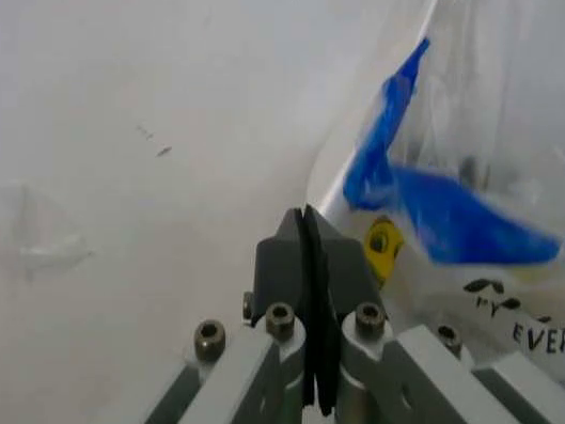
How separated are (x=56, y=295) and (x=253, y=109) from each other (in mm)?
223

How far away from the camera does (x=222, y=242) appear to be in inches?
13.59

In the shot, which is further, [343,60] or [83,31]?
[343,60]

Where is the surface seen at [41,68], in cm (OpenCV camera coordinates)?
(-18.1, -8.0, 25.5)

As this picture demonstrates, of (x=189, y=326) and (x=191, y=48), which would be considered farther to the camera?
(x=189, y=326)

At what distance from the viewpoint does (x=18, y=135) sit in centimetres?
26.4

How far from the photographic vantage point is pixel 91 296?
32.1 centimetres

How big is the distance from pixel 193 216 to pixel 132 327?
110 mm

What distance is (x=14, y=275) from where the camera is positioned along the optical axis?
29.4 cm

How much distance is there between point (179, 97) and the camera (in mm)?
292

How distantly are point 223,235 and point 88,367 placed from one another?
0.570 feet

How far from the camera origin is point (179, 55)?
0.282 metres

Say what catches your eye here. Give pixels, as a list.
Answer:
- bag (488, 185)

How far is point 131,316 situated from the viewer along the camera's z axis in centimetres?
34.0

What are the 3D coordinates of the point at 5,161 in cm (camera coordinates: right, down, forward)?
(-21.9, -3.0, 26.6)

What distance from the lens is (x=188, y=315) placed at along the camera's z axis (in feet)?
1.172

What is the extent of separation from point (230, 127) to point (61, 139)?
0.450ft
